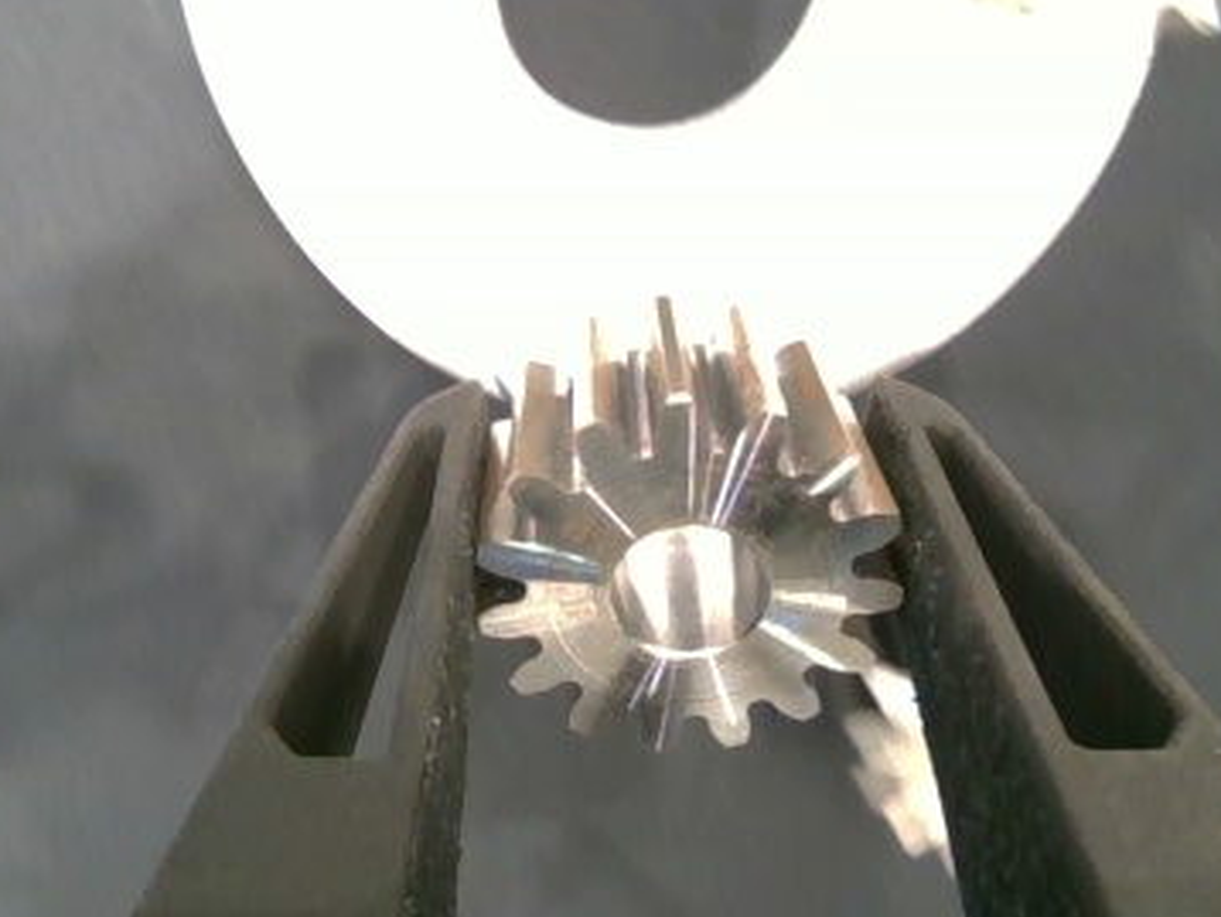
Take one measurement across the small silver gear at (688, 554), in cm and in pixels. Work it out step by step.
True span: about 3.7 cm
Opposite edges: (688, 342), (688, 714)
Span in the image = 714 - 342 = 372 px
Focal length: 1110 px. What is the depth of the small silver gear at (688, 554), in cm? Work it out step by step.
Distance = focal length * true span / span in the image = 1110 * 3.7 / 372 = 11.0 cm
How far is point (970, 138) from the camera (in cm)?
16.4
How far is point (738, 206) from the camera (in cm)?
17.0
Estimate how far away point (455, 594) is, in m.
0.09
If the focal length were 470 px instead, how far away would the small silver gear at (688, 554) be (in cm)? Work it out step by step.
Distance = focal length * true span / span in the image = 470 * 3.7 / 372 = 4.7 cm
